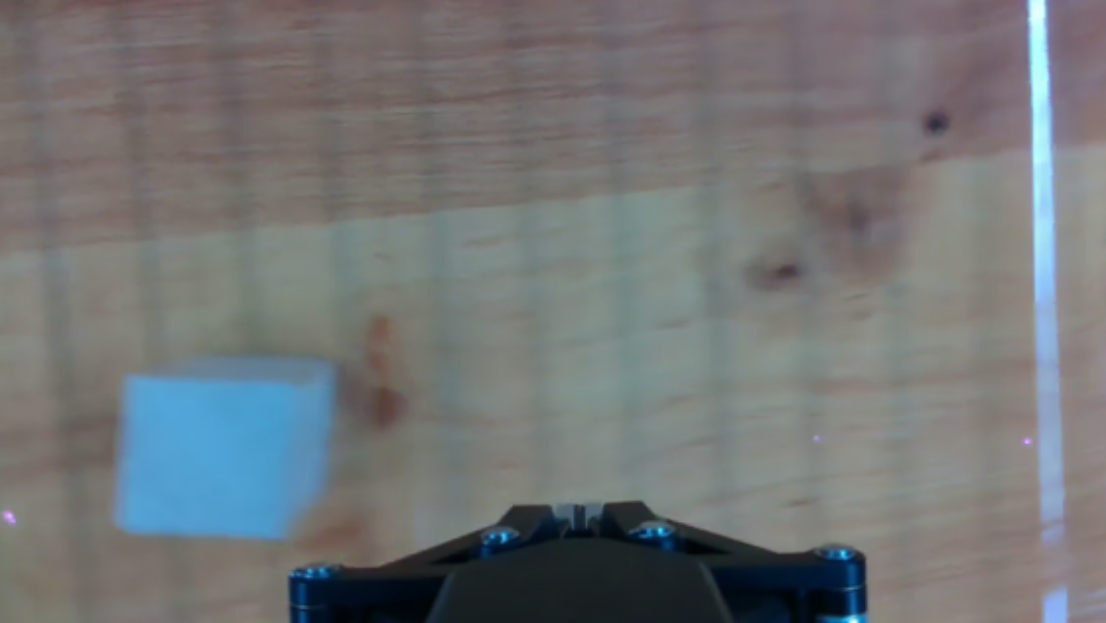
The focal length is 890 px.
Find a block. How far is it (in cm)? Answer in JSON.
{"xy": [227, 416], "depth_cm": 32.5}
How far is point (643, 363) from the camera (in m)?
0.40
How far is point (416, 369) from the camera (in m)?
0.39
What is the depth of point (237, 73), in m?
0.38
